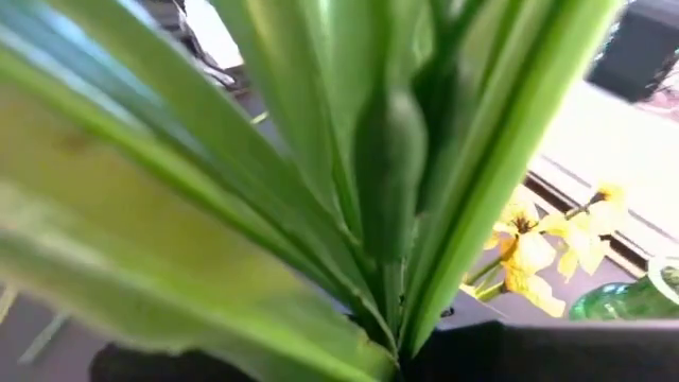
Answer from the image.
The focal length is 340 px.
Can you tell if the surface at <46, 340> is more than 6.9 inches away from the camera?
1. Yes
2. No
1

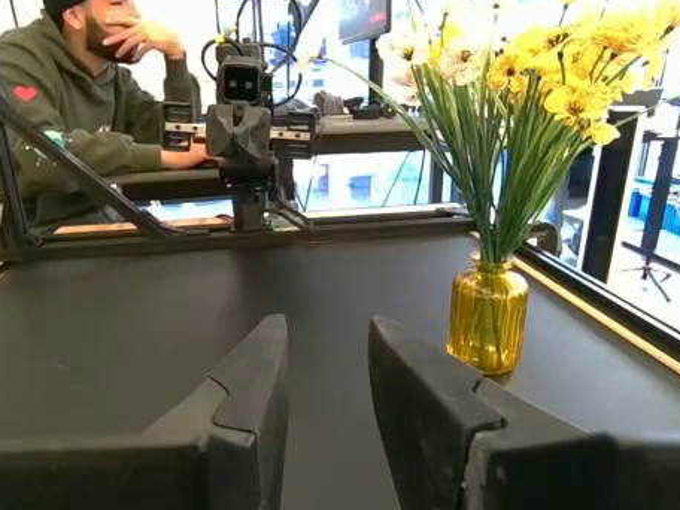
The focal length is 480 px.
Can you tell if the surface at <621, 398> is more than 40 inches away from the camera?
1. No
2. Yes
1

